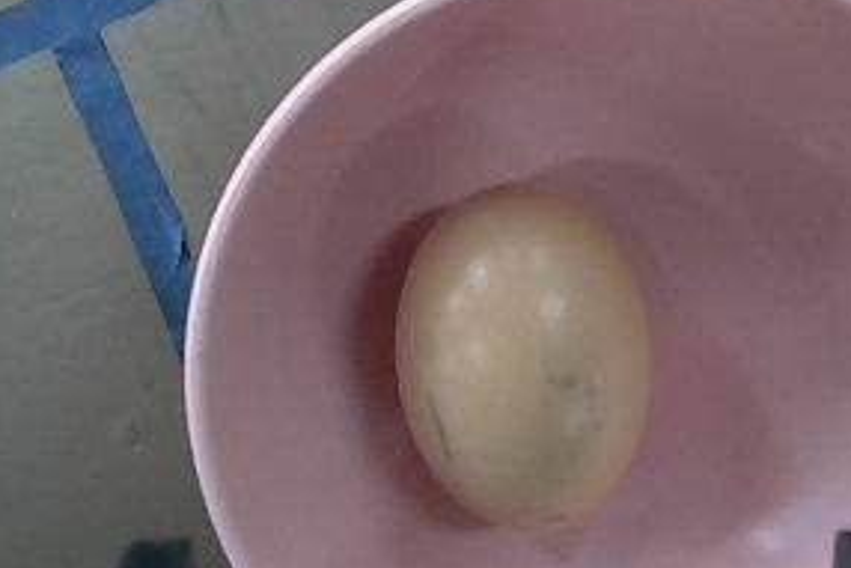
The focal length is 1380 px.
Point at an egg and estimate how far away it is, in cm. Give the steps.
Pixel: (522, 334)
Endpoints: (523, 188), (523, 527)
Span in the image = 527 − 188 = 339 px
True span ≈ 5.5 cm
Depth = focal length × true span ÷ span in the image = 1380 × 5.5 ÷ 339 = 22.4 cm
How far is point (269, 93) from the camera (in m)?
0.26
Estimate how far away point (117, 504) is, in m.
0.28
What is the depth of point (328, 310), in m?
0.24
